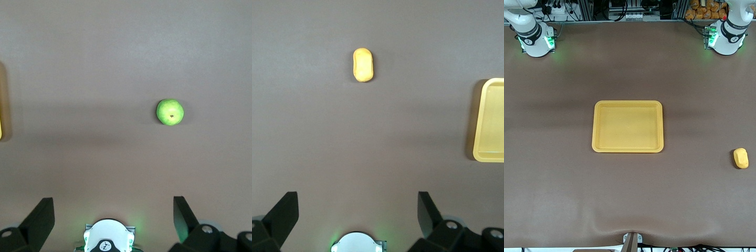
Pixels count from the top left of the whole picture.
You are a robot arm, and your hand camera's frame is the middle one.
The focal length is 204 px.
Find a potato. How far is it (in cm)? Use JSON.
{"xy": [363, 65], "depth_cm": 55.4}
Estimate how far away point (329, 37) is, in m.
0.59
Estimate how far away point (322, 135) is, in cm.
65.5
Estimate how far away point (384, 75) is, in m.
0.61
